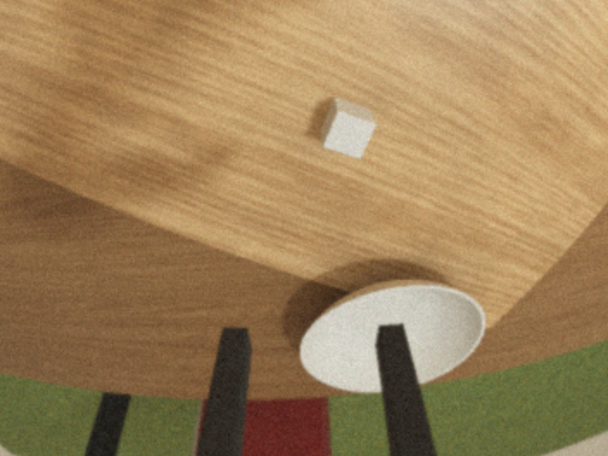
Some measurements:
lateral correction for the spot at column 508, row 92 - Right.
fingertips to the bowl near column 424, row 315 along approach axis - 16.5 cm.
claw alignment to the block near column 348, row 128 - Right 2.3 cm; up 0.3 cm.
